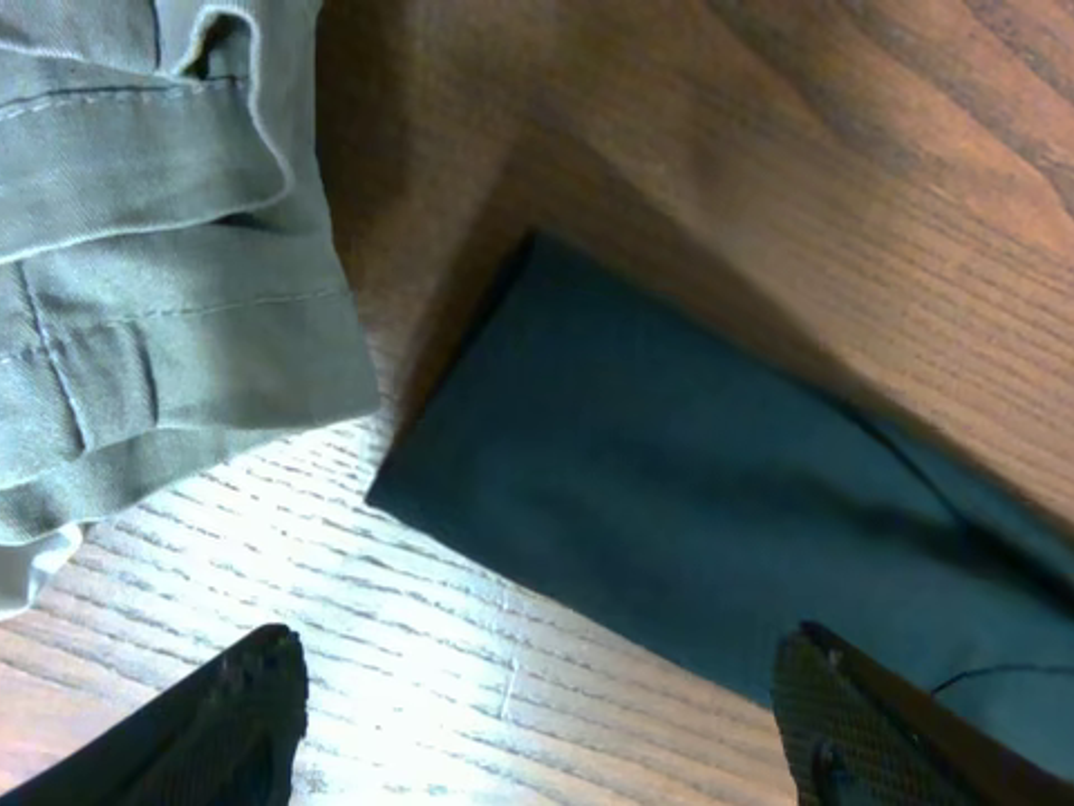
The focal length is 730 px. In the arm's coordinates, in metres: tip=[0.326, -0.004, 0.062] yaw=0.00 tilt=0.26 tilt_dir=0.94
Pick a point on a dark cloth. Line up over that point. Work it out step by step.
Dark cloth: pixel (654, 480)
Spot straight below the gripper: (490, 472)
Error right in the picture ≈ 0.039 m
Error up in the picture ≈ -0.004 m
Picture right, in the arm's axes = (cos(yaw), sin(yaw)) = (cos(0.00), sin(0.00)) = (1.000, 0.000)
Picture up, in the arm's axes = (-sin(yaw), cos(yaw)) = (0.000, 1.000)
Move = error right × picture right + error up × picture up = 0.039 × (1.000, 0.000) + (-0.004) × (0.000, 1.000) = (0.039, -0.004) m
Goal = tip + move = (0.326, -0.004) + (0.039, -0.004) = (0.365, -0.008) m
Distance to move = √(0.039² + (-0.004)²) = 0.039 m
Lined up before the move (within 0.02 m)? 0.039 ≥ 0.02, so no
